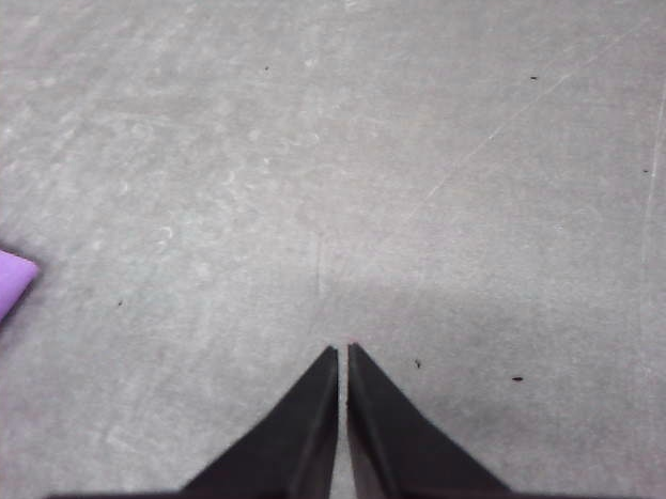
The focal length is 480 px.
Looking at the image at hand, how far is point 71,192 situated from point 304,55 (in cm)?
22.7

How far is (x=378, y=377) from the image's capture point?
0.105 meters

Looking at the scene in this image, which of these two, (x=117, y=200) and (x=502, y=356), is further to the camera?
(x=117, y=200)

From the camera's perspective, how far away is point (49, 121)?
17.03 inches

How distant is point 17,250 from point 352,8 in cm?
35.7

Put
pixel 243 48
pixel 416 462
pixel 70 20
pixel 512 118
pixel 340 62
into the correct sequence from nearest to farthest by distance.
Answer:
pixel 416 462
pixel 512 118
pixel 340 62
pixel 243 48
pixel 70 20

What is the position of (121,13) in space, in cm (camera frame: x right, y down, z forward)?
(-22.4, -25.0, 51.6)

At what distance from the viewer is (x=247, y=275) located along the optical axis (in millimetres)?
319

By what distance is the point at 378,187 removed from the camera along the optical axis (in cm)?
34.4

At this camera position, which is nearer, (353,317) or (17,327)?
(353,317)

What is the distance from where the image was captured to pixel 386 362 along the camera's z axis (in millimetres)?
275

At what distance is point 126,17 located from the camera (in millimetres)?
511

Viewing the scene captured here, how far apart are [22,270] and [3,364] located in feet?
0.198

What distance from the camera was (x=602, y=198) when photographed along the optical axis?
31.4cm

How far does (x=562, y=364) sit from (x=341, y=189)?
0.180m

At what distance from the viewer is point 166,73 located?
449 millimetres

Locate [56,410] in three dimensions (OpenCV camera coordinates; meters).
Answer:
(-0.161, 0.094, 0.286)

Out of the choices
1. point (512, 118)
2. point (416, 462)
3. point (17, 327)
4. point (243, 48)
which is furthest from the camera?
point (243, 48)

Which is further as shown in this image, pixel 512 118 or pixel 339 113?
pixel 339 113

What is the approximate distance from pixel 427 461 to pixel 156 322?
0.877 feet

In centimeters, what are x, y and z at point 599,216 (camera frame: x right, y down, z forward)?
(17.0, -2.1, 30.7)

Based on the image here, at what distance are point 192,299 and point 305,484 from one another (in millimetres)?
258

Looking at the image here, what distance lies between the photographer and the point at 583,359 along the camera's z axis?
0.855 feet
